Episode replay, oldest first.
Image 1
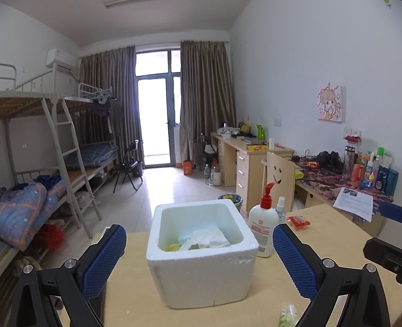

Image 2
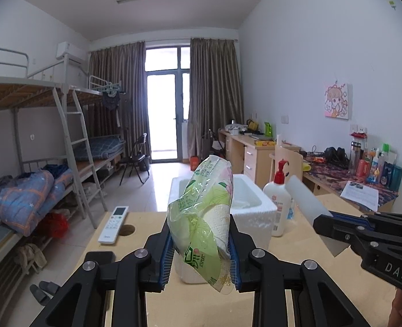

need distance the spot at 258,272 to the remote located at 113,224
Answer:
0.48 m.
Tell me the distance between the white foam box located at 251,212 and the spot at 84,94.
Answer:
2.61 m.
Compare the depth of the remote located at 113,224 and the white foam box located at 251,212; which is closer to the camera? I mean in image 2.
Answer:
The white foam box.
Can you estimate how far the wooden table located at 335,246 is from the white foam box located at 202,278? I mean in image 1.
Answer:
0.44 m.
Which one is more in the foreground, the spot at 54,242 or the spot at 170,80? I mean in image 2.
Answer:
The spot at 54,242.
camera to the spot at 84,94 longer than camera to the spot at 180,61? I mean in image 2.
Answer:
Nope.
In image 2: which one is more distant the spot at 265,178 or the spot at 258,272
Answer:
The spot at 265,178.
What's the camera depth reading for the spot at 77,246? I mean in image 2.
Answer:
1.19 m.
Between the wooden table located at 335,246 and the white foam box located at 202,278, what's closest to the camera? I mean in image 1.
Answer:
The white foam box.
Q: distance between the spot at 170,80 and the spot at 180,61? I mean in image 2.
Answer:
0.49 m.
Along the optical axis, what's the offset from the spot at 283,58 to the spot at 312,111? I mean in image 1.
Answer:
-0.28 m.
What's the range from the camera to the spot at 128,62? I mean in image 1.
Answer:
3.06 m.
